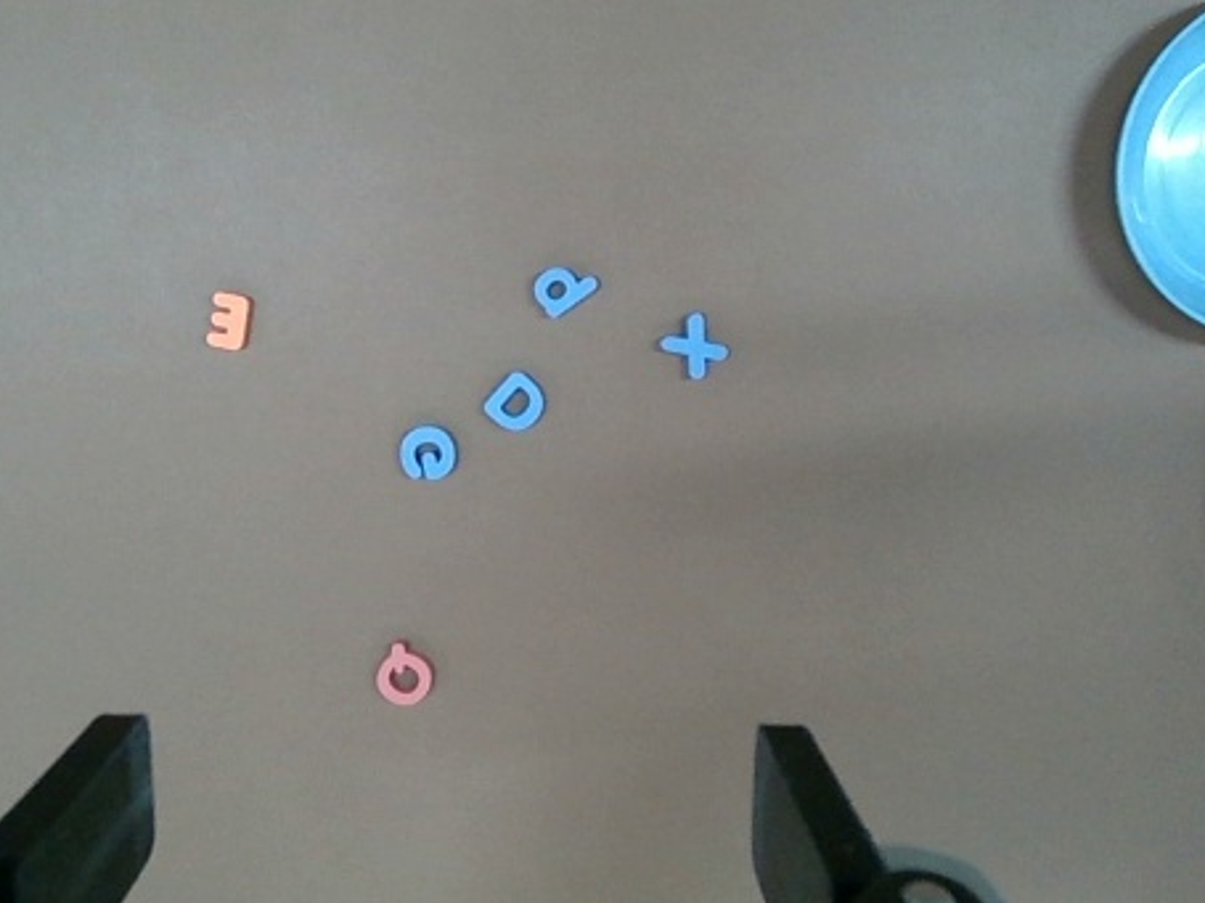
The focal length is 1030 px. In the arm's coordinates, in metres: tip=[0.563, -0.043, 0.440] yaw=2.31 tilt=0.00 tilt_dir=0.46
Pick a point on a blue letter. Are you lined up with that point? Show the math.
Blue letter: at (520, 385)
Where the gripper would land: (503, 423)
Error right in the image: about 0.010 m
Error up in the image: about 0.023 m
Image right, in the arm's axes = (cos(yaw), sin(yaw)) = (cos(2.31), sin(2.31)) = (-0.674, 0.739)
Image up, in the arm's axes = (-sin(yaw), cos(yaw)) = (-0.739, -0.674)
Move = error right * image right + error up * image up = 0.010 * (-0.674, 0.739) + 0.023 * (-0.739, -0.674) = (-0.024, -0.008) m
New position = tip + move = (0.563, -0.043) + (-0.024, -0.008) = (0.539, -0.051) m
Distance to move = sqrt((-0.024)^2 + (-0.008)^2) = 0.025 m
Lined up (within 0.02 m)? 0.025 >= 0.02, so no
